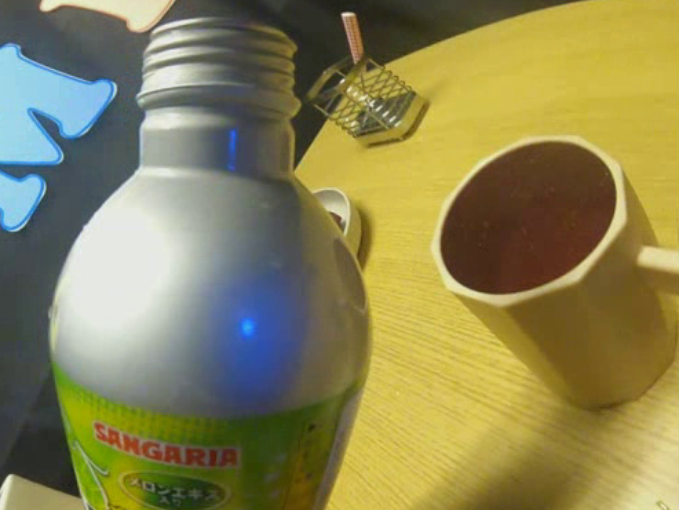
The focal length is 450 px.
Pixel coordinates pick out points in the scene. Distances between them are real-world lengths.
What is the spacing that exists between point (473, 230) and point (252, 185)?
0.146 meters

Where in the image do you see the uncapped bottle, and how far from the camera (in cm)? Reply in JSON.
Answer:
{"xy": [214, 331], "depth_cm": 6.4}

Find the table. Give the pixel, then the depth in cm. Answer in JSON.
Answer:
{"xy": [551, 483], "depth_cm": 19.2}

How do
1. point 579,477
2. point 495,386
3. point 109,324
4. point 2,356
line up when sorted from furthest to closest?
point 2,356 → point 495,386 → point 579,477 → point 109,324

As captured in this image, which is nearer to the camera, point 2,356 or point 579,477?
point 579,477

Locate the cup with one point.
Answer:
[569,266]

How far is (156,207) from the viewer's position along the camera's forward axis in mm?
71

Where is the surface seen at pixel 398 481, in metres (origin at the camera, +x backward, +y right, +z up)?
(-0.259, 0.048, -0.162)

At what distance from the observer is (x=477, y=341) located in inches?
11.71

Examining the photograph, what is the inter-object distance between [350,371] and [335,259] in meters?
0.023

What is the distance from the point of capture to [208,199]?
0.239 feet

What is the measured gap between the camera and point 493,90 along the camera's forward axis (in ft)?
1.588

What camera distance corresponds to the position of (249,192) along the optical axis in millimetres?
76

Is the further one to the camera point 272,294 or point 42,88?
point 42,88

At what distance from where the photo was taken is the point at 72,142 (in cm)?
66.5

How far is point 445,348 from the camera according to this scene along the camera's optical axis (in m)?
0.313

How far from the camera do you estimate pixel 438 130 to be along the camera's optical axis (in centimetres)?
51.6

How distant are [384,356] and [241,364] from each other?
0.985 ft

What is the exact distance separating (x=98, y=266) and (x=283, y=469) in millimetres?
53

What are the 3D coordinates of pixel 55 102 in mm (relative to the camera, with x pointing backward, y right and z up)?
(-654, -464, 344)
